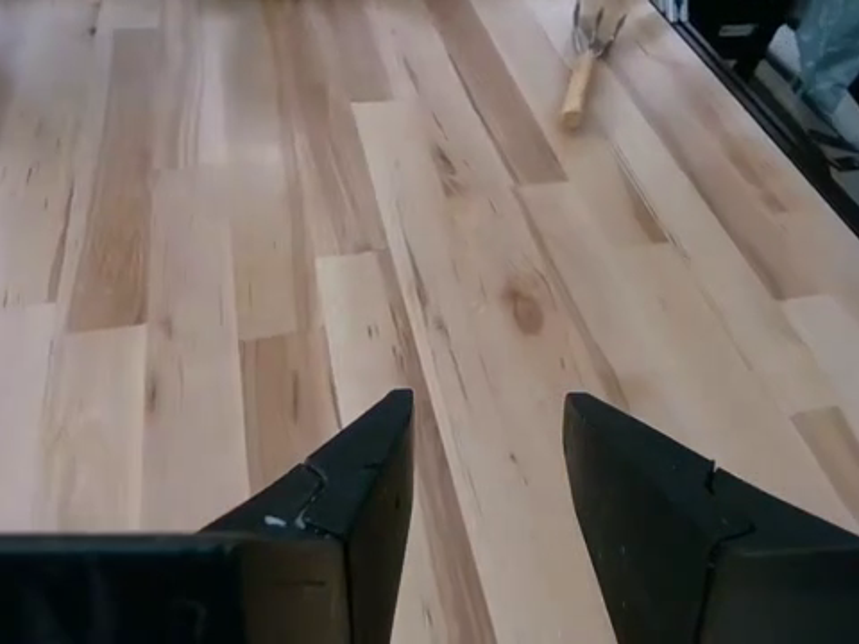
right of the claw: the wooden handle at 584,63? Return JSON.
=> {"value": true}
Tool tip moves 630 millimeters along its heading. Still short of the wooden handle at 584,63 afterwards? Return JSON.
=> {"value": false}
